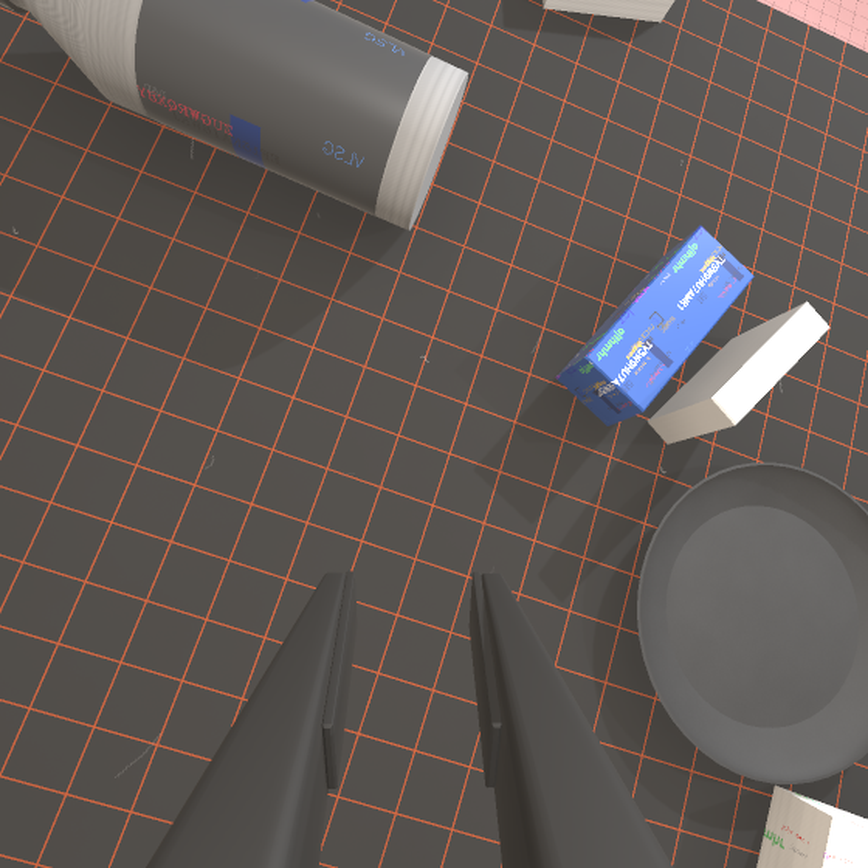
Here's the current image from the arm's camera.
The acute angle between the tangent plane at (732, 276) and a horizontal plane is 0 deg.
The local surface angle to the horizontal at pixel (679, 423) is 90 deg.
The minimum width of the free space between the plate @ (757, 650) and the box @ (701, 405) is 19 mm.
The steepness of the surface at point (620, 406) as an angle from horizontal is 90 deg.
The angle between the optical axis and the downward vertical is 14 deg.
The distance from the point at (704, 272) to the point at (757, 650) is 169 mm.
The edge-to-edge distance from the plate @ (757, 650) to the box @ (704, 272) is 42 mm.
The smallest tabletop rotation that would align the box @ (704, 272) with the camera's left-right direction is 48 deg.
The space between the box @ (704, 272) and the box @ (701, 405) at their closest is 13 mm.
